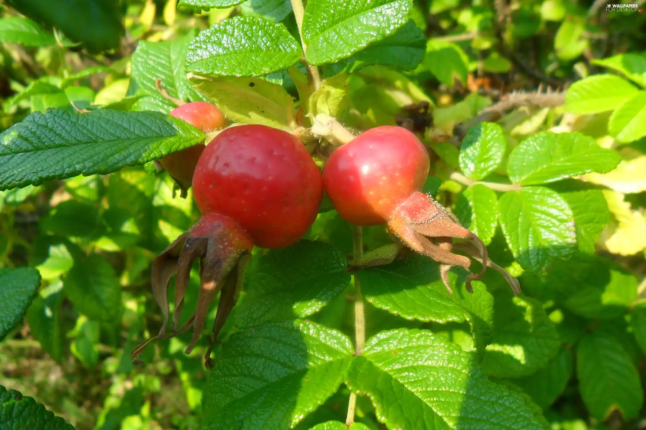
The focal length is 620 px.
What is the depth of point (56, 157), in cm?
11.8
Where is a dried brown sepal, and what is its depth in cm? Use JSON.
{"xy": [214, 272], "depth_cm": 11.7}
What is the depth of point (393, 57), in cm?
16.7
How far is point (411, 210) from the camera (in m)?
0.122
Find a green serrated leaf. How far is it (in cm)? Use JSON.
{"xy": [434, 385], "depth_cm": 12.1}
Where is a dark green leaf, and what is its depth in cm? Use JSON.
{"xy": [274, 375], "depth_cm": 12.8}
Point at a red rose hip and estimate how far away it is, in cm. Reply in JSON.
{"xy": [236, 220], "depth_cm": 12.1}
